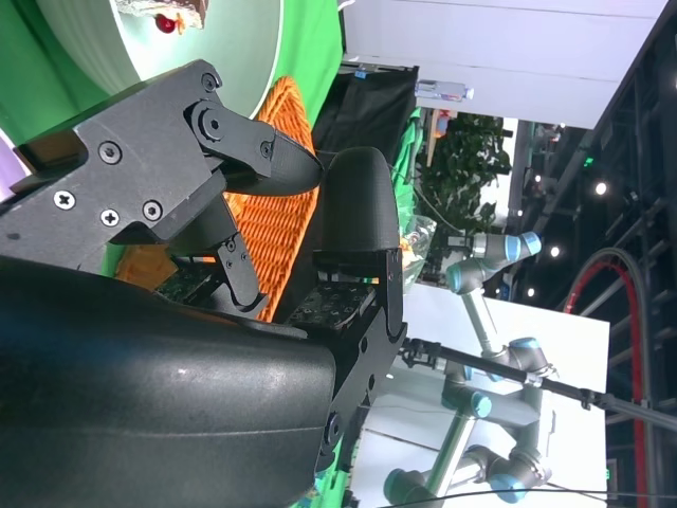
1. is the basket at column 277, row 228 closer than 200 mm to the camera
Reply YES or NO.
NO.
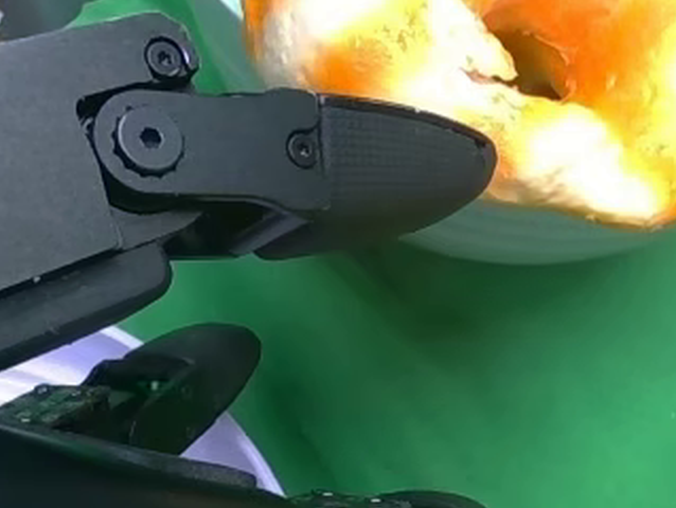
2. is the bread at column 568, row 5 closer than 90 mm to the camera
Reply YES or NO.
NO.
